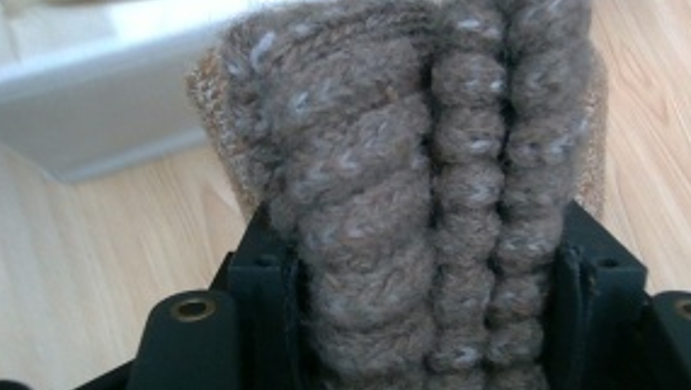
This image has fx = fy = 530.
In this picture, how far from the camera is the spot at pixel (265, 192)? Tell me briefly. The estimated depth of the spot at pixel (265, 192) from the camera is 8.8 centimetres.
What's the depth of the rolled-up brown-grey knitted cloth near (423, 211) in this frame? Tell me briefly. Along the camera's viewing axis, the rolled-up brown-grey knitted cloth near (423, 211) is 8.0 centimetres out.
